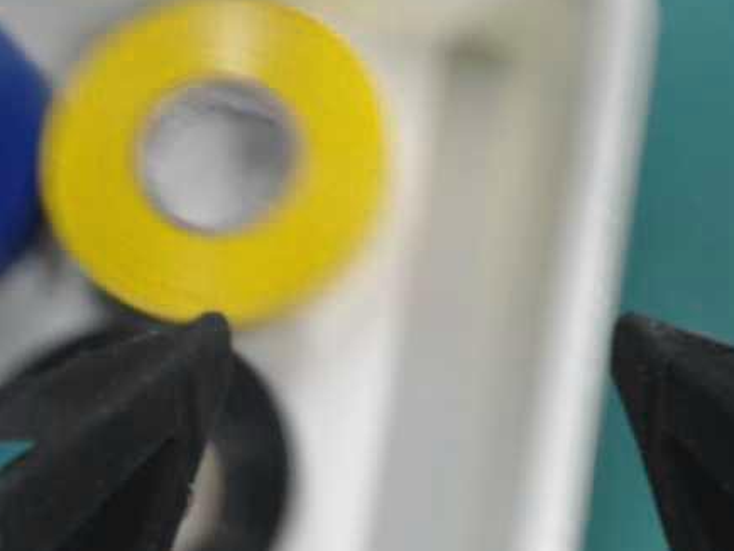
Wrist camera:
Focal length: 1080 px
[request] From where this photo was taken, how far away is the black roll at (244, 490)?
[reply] The depth is 21.2 cm.
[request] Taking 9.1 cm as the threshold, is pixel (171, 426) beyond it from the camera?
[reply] Yes
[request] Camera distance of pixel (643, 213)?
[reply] Somewhere near 23.9 cm.
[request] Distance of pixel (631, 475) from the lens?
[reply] Estimated at 23.1 cm.
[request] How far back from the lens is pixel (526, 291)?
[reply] The camera is 22.0 cm from pixel (526, 291).
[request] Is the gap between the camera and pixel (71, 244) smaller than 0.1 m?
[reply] No
